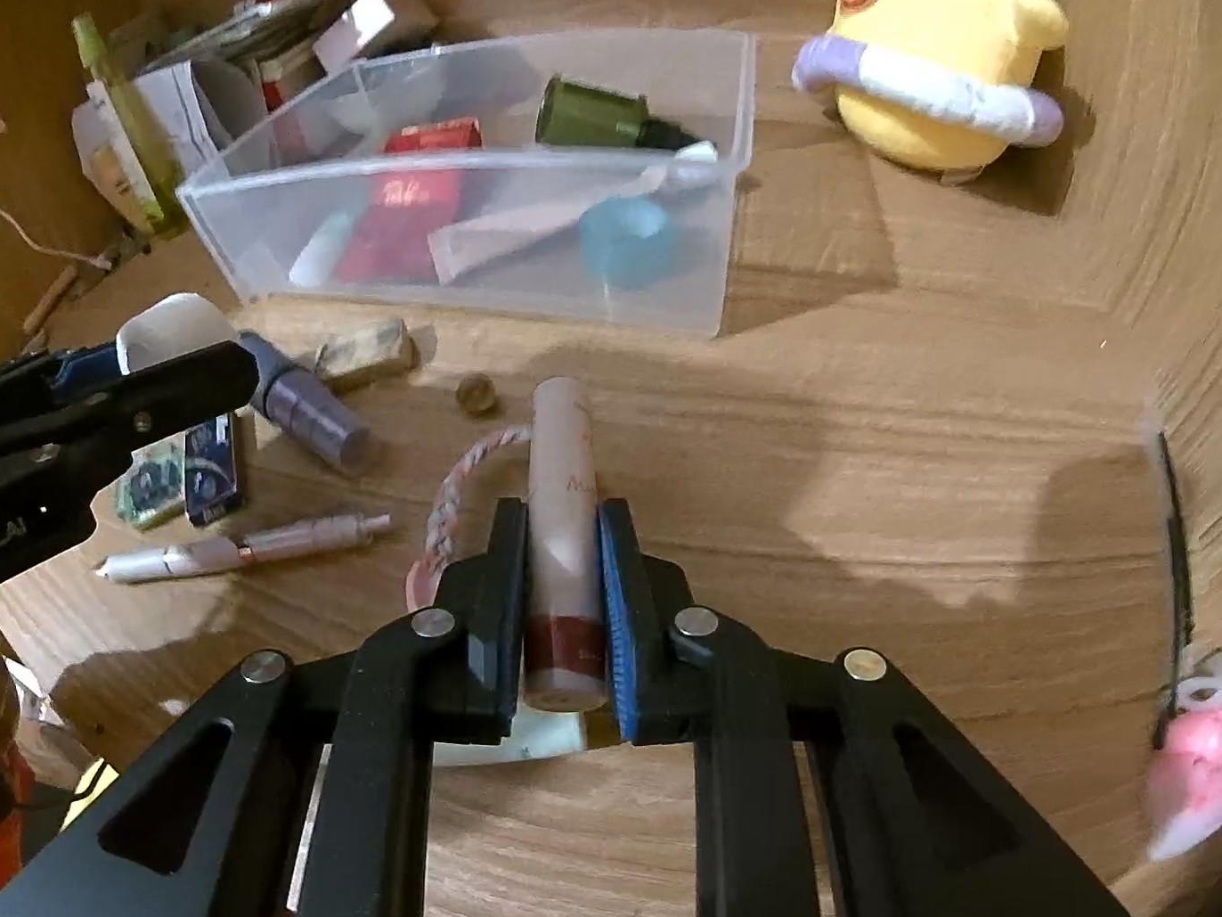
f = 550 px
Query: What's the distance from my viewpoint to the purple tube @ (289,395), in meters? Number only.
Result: 0.182
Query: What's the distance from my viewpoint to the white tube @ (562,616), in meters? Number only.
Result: 0.089
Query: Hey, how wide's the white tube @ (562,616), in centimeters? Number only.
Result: 1.3
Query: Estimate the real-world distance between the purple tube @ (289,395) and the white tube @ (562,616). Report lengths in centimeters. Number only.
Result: 13.8
